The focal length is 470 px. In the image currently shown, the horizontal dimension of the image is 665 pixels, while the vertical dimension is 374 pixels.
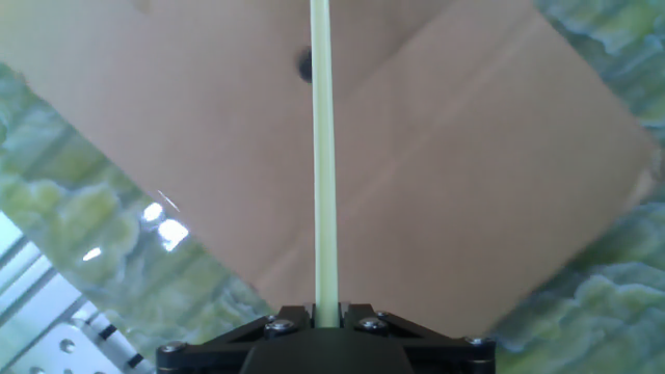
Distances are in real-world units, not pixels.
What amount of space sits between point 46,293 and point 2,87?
0.197 meters

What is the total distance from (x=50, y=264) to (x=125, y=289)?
0.075m

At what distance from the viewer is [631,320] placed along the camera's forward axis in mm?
440

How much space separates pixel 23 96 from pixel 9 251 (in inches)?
5.92

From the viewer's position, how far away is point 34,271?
45.4 cm

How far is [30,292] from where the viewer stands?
0.458 meters

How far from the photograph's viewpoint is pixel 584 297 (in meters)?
0.436

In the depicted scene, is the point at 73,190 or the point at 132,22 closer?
the point at 132,22

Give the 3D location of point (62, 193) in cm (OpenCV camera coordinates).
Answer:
(-25.4, 1.0, 43.9)

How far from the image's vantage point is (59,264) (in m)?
0.452

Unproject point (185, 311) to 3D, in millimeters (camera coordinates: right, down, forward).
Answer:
(-146, 124, 457)

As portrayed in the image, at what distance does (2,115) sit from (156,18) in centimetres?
18.8

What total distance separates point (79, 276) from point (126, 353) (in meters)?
0.089

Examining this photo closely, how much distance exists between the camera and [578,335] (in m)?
0.444

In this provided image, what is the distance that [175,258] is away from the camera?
0.446 m

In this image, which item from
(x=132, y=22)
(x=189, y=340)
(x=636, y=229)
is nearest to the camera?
(x=132, y=22)

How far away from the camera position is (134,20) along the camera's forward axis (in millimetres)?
365

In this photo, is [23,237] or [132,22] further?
[23,237]

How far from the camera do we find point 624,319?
440mm

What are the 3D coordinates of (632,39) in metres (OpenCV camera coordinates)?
(0.249, -0.120, 0.395)

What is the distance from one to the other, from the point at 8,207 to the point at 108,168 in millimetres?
106

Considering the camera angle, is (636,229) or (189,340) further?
(189,340)

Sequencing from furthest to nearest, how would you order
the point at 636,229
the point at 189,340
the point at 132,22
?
the point at 189,340 → the point at 636,229 → the point at 132,22
